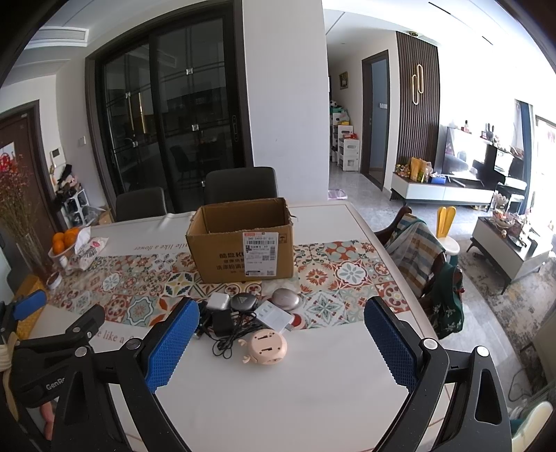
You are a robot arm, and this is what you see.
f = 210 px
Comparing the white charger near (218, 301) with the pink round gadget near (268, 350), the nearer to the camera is the pink round gadget.
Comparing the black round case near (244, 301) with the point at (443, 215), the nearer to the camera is the black round case near (244, 301).
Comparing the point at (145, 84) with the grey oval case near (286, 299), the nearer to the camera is the grey oval case near (286, 299).
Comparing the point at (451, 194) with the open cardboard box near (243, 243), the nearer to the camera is the open cardboard box near (243, 243).
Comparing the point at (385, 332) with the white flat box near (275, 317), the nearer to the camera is the point at (385, 332).
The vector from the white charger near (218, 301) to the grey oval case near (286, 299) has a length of 0.15 m.
